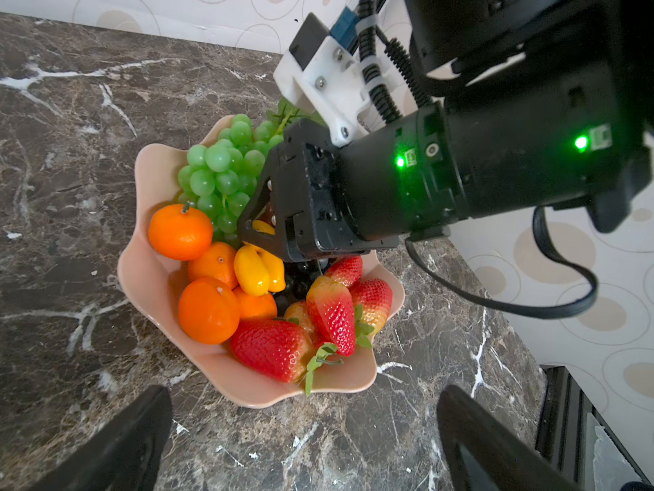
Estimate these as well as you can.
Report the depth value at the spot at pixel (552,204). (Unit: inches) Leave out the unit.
4.6
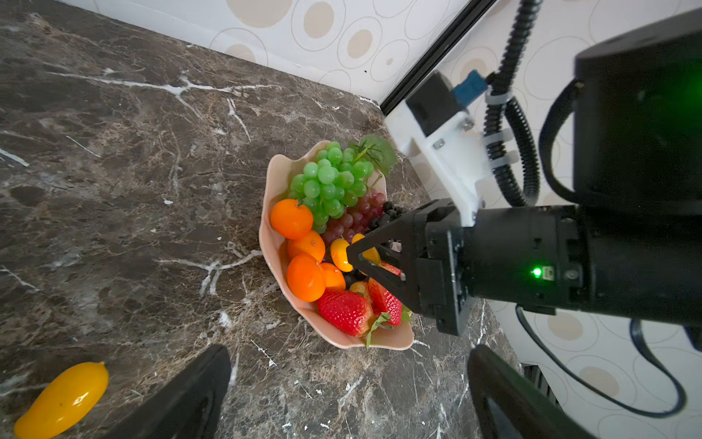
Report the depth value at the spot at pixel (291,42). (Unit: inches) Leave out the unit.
17.6
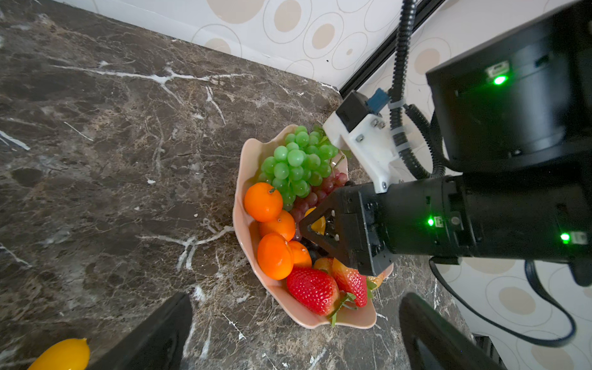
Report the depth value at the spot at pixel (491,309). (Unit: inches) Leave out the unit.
20.6
